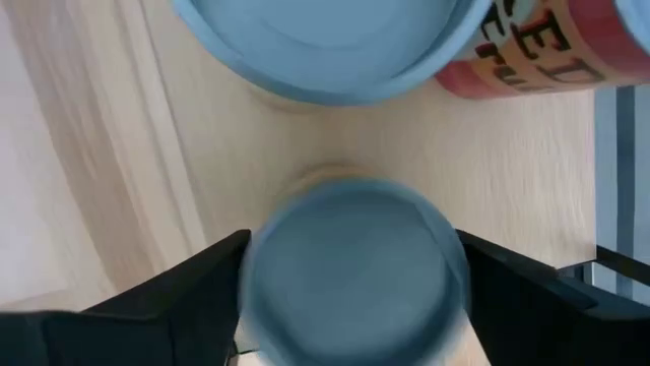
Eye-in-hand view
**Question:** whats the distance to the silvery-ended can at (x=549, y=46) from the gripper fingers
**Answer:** 7.8 cm, roughly.

